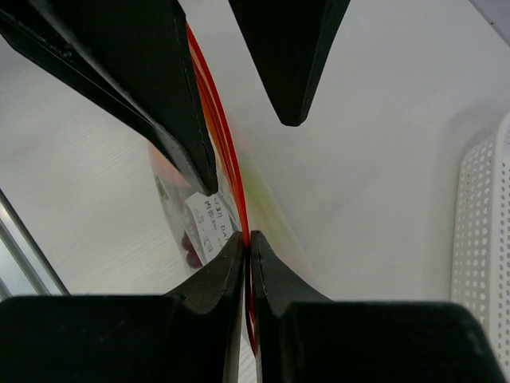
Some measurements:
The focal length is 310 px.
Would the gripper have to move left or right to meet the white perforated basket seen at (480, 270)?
Right

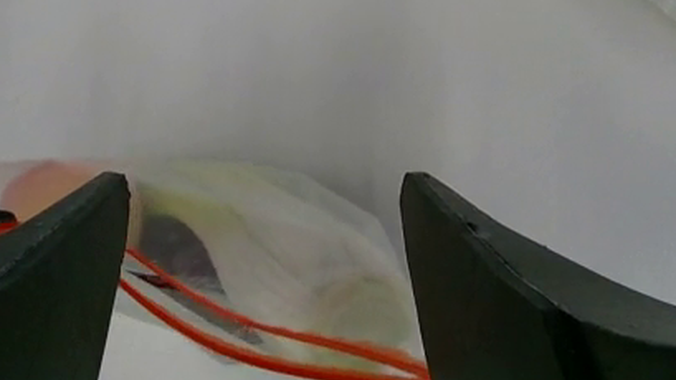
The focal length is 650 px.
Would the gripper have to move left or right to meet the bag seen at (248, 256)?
Left

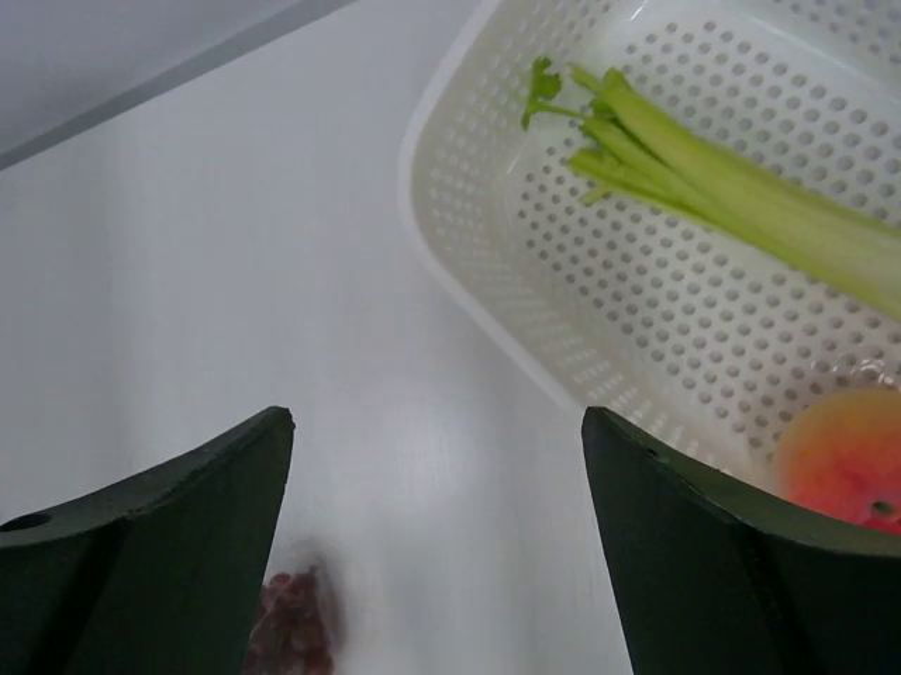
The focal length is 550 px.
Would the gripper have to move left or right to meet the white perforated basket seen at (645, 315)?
Right

